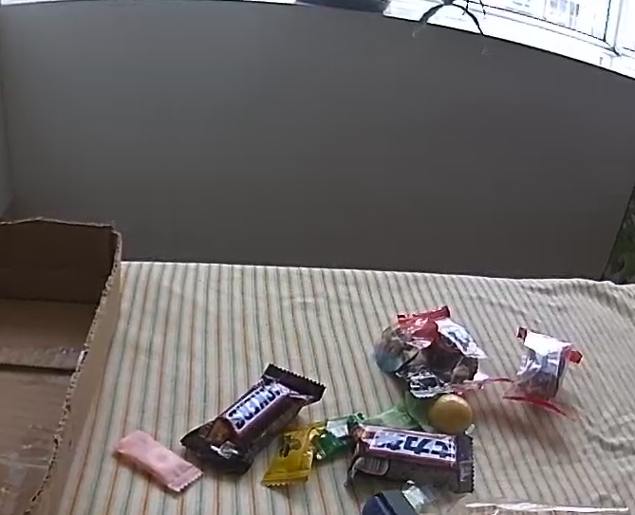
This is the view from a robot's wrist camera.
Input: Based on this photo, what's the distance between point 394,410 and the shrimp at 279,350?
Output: The camera can't see the shrimp from here.
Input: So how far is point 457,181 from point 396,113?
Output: 6.3 inches
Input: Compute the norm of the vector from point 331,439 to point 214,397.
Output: 3.0 inches
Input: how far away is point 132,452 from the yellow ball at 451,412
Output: 7.6 inches
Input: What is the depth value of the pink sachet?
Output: 11.4 inches
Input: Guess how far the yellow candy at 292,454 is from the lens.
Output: 11.9 inches
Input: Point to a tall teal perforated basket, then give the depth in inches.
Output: I don't see a tall teal perforated basket.
